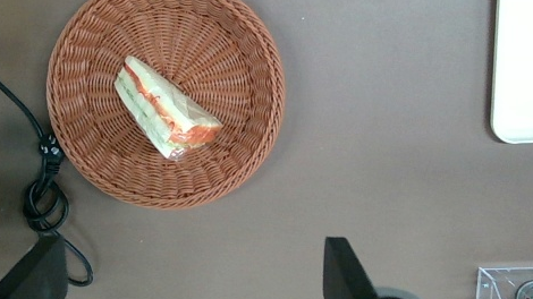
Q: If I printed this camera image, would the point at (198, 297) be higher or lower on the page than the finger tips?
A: Lower.
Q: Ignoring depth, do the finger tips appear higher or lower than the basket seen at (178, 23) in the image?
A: Lower.
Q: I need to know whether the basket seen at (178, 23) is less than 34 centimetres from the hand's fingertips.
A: No.
